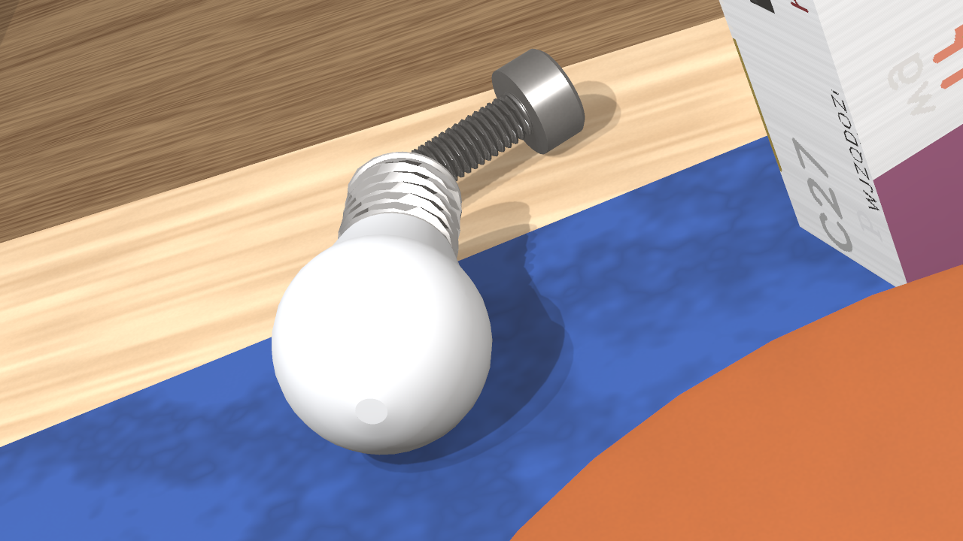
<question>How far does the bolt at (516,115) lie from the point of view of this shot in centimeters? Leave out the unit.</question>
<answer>51.7</answer>
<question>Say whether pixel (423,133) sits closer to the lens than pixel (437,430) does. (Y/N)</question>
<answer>N</answer>
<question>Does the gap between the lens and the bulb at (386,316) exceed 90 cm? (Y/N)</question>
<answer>N</answer>
